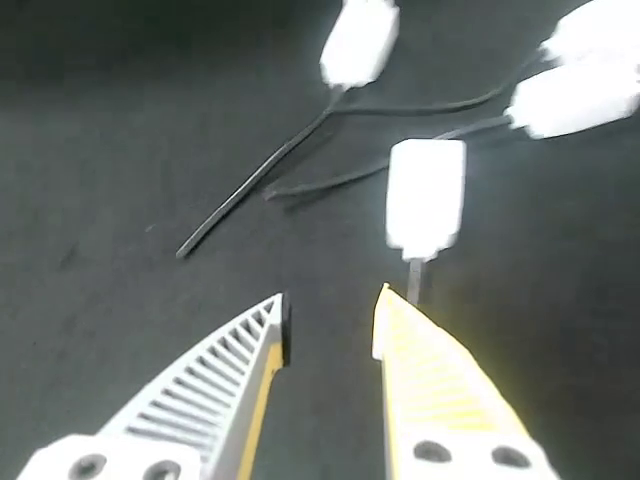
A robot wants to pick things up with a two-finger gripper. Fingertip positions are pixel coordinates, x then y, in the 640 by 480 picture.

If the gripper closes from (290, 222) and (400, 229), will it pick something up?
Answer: No

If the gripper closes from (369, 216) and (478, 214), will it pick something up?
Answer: Yes

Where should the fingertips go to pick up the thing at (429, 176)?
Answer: [[366, 201], [481, 208]]

